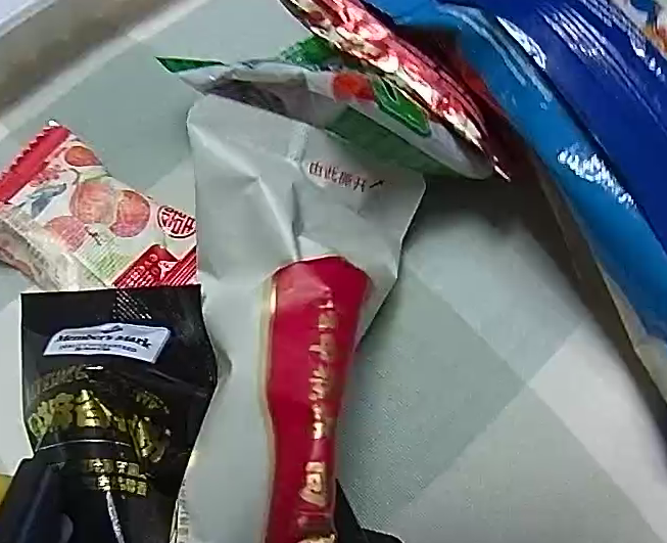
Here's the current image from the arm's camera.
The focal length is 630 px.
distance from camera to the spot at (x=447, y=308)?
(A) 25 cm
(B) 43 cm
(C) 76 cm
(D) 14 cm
D
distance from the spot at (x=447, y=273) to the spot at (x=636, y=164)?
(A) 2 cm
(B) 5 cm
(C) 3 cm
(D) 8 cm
B
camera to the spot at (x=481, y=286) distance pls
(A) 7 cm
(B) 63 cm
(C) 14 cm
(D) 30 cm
C
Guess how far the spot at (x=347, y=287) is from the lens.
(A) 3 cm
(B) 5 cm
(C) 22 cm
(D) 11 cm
D
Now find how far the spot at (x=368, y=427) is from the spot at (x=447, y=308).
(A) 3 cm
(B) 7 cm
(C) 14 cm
A
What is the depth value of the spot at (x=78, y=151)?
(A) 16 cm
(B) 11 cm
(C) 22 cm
A
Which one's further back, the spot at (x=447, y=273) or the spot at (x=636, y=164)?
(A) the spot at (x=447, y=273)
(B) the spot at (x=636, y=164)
A
